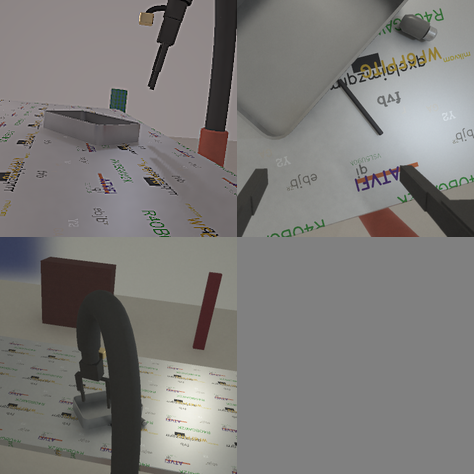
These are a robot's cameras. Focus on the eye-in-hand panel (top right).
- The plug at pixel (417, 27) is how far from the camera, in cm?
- Approximately 30.3 cm.
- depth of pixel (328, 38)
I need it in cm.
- That's 29.5 cm.
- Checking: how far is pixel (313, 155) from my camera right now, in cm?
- It's about 29.0 cm away.
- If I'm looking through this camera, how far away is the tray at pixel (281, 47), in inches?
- The camera is 11.1 in from the tray at pixel (281, 47).
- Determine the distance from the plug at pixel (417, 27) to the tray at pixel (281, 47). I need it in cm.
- About 16.4 cm, straight-line.
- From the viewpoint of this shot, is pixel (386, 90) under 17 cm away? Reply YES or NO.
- NO
